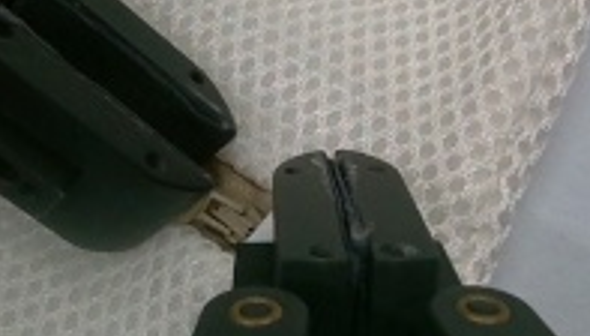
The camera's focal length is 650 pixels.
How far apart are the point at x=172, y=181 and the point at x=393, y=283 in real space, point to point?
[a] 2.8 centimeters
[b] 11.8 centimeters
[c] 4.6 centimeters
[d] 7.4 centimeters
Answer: c
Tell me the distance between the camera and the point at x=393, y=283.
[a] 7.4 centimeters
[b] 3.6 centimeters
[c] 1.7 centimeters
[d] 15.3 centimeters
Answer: a
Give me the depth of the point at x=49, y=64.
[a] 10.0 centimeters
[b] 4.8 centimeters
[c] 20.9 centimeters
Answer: a
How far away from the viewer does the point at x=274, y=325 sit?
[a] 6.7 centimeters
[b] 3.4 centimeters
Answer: a
